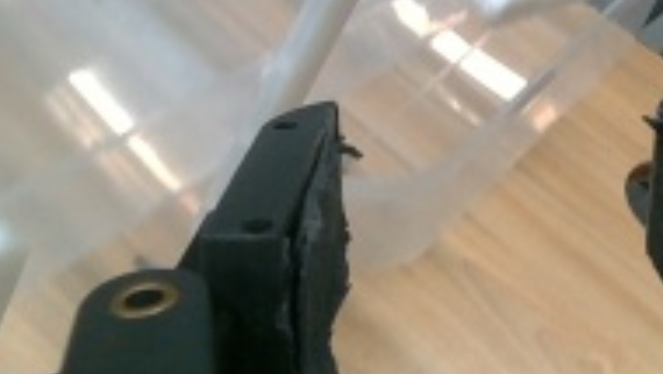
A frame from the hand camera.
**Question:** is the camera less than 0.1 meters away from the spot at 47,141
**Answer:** Nope.

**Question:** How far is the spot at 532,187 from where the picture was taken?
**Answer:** 0.328 meters.

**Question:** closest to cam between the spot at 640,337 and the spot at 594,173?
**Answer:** The spot at 640,337.

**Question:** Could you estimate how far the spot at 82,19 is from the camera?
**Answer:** 0.343 meters.

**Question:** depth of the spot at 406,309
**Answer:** 0.287 meters.

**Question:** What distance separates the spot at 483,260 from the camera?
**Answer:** 0.303 meters.

